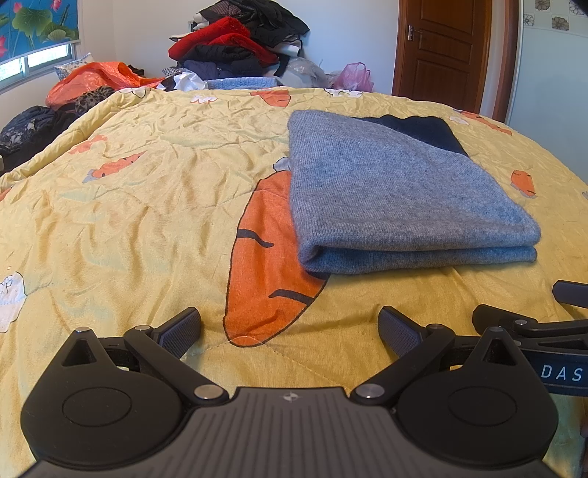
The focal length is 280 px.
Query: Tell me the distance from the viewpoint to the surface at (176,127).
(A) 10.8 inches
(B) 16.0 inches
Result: B
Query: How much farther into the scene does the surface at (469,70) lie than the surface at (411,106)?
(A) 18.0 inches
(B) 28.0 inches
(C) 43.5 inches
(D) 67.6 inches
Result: C
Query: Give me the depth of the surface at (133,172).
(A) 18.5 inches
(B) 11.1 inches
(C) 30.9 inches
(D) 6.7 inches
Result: B
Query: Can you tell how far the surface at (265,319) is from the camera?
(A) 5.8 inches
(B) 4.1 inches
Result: A
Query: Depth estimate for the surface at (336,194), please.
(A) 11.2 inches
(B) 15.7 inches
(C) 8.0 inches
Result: C
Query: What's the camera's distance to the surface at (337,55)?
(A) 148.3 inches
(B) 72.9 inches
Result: B
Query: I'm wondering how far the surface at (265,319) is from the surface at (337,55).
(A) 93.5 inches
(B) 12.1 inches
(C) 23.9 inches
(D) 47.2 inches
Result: A
